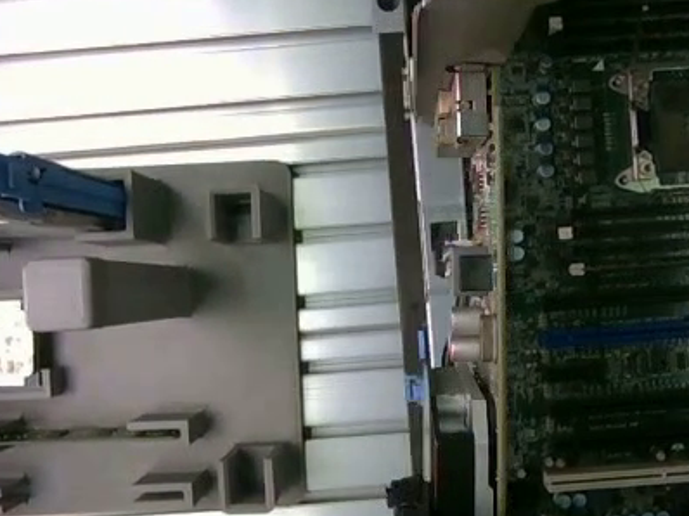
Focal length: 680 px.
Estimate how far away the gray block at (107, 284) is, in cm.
28.8
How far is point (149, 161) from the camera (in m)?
0.412
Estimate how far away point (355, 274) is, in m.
0.413
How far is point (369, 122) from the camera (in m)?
0.409
